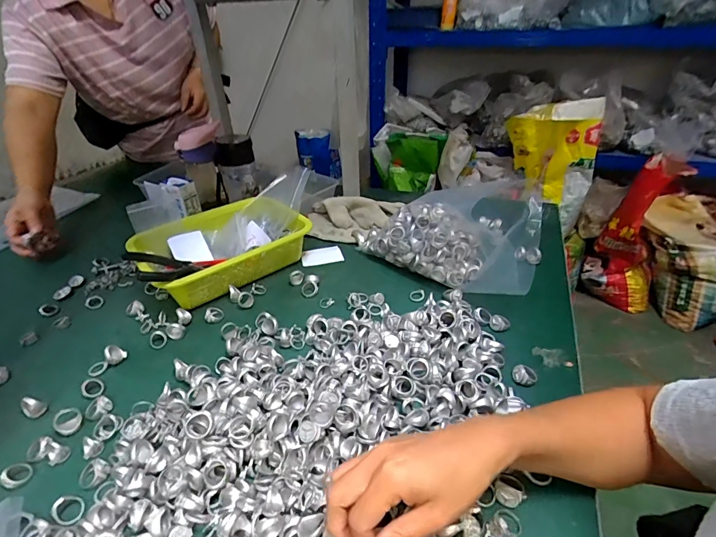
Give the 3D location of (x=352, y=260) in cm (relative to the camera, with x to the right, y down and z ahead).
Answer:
(-1.1, -1.5, 70.8)

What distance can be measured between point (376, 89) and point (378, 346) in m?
1.870

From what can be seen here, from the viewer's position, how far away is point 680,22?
1.261m

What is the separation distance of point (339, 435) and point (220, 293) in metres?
0.333

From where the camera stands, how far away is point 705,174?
1.485m

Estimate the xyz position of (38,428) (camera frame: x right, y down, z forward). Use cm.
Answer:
(-36.0, 18.1, 43.7)

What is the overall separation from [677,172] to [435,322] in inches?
59.14

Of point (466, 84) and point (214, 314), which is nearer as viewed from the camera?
point (214, 314)

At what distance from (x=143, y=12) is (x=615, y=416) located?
1.258m

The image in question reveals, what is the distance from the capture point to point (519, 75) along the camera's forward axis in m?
1.909

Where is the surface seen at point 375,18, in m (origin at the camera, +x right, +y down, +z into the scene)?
(0.089, -1.283, 1.986)

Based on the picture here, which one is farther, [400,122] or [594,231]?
[400,122]

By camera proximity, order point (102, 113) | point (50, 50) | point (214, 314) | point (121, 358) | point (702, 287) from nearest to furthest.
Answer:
point (121, 358) < point (214, 314) < point (50, 50) < point (102, 113) < point (702, 287)

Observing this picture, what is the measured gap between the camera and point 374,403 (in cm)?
42.8

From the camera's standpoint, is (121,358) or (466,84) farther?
(466,84)

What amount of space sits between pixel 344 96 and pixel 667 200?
151.9 centimetres

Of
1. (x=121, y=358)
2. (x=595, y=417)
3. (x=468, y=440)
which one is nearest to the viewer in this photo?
(x=468, y=440)

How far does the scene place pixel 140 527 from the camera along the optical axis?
1.090ft

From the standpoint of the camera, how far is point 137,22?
97.5 cm

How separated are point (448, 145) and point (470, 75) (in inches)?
28.92

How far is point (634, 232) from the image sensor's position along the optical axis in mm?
1468

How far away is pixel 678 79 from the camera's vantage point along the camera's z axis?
1.543 m

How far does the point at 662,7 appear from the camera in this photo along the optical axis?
134.7 centimetres
